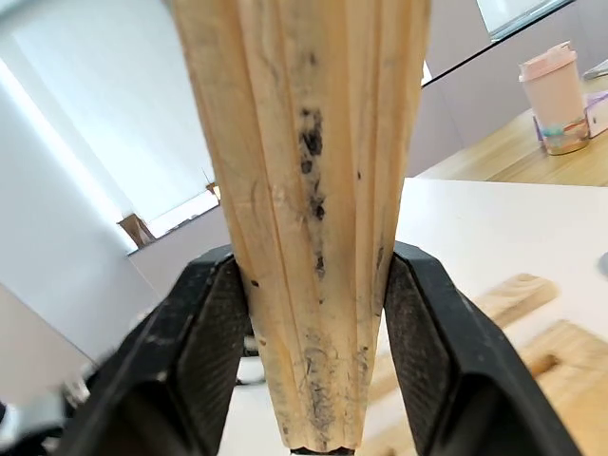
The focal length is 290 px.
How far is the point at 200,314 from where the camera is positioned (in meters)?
0.061

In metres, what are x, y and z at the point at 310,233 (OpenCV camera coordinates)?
(0.000, -0.001, 0.068)

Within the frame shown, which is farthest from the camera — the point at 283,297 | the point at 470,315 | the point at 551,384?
the point at 551,384

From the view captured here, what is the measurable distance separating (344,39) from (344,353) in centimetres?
8.4

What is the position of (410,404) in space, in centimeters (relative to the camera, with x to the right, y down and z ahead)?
(2.4, 3.9, 6.9)

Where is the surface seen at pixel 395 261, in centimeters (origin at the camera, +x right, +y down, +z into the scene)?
(2.3, 0.6, 7.7)

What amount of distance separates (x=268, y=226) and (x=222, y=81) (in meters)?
0.031

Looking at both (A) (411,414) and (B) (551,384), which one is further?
(B) (551,384)

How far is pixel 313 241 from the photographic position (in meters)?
0.070

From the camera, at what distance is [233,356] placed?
0.076 meters

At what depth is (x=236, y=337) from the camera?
7.8cm

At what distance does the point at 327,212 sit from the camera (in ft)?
0.216

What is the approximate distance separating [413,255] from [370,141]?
0.033 meters

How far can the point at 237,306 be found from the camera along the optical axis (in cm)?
8.0

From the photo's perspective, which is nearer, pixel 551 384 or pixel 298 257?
pixel 298 257

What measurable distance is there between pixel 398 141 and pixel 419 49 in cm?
1.7

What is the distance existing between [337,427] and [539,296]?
270mm

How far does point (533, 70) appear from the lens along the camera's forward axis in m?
0.508

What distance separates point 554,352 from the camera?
0.211 m

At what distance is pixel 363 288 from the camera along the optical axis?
0.079m

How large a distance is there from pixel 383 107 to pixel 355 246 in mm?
31

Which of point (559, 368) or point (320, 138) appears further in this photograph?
point (559, 368)

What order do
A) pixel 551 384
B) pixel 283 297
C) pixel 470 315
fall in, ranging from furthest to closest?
pixel 551 384 → pixel 283 297 → pixel 470 315
